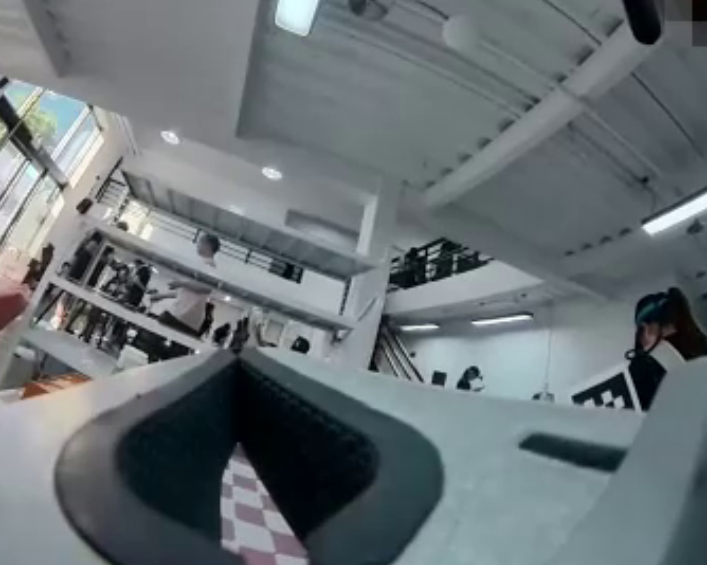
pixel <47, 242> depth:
4.87 m.
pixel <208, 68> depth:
1.92 m.
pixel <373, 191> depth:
2.95 m.
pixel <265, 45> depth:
1.72 m.
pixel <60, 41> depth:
1.48 m.
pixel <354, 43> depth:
1.69 m.
